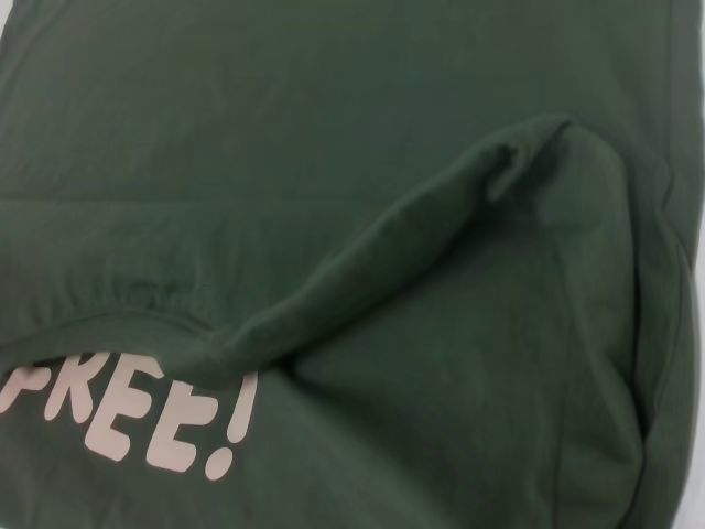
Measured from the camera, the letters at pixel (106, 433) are 32 cm away.
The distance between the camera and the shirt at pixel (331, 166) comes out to 33 cm.
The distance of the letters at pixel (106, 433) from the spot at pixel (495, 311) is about 19 cm.
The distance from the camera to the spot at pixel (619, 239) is 24 cm.
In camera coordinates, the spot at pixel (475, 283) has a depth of 25 cm.
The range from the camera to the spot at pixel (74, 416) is 33 cm.
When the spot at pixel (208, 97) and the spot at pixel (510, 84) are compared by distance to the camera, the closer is the spot at pixel (510, 84).
